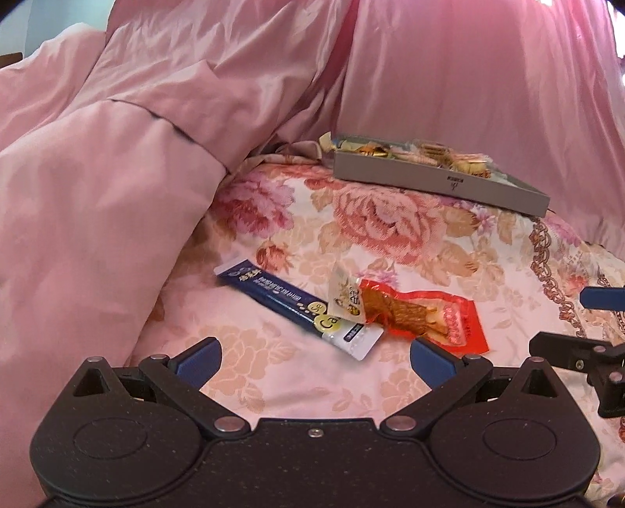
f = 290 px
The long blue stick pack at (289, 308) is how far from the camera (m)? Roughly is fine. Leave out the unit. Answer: 0.25
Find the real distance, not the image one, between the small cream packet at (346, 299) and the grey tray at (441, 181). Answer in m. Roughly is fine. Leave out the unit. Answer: 0.22
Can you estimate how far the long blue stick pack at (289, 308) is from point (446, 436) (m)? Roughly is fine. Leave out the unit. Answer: 0.20
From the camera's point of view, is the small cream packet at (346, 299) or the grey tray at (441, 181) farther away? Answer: grey tray
